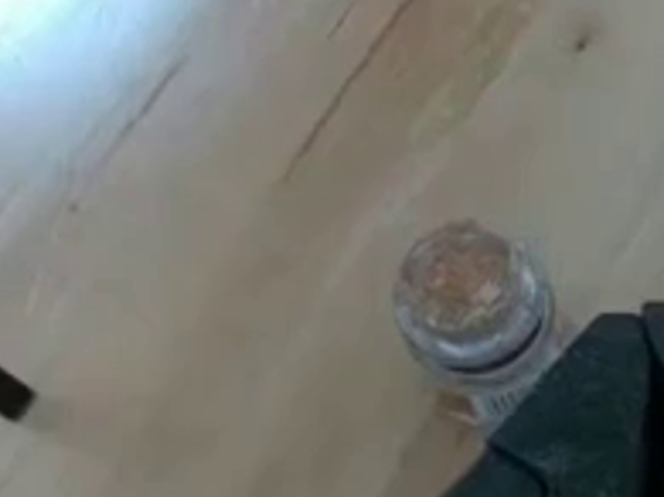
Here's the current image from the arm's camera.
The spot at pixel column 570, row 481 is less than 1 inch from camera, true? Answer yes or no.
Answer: no
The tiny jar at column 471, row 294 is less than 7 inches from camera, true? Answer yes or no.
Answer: no
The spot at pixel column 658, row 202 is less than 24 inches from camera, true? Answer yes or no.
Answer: yes
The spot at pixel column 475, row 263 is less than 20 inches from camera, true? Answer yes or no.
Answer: yes
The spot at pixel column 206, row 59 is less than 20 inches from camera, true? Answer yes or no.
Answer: yes
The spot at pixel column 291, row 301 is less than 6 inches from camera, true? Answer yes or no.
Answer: no
